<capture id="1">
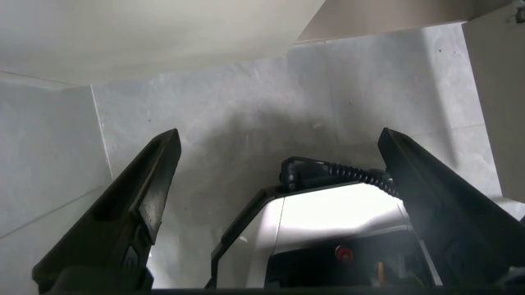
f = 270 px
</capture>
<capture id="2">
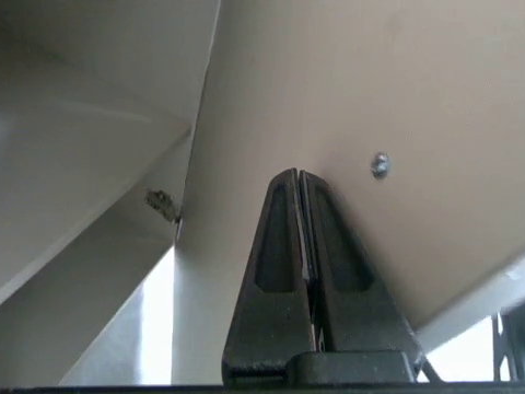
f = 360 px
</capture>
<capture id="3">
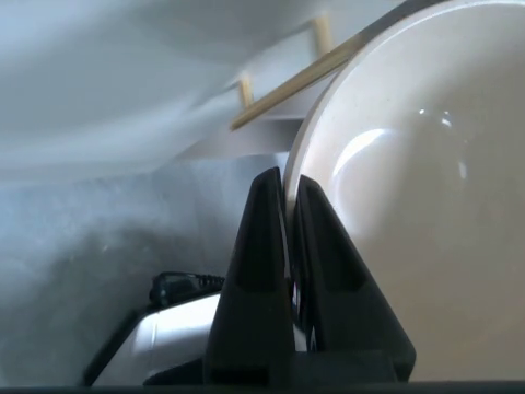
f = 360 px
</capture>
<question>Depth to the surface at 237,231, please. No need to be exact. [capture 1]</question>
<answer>18 inches</answer>
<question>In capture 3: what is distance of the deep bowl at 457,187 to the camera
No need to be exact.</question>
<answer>7 inches</answer>
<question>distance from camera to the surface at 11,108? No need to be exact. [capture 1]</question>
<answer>15 inches</answer>
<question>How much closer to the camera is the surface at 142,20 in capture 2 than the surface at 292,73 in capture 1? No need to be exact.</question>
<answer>7 inches</answer>
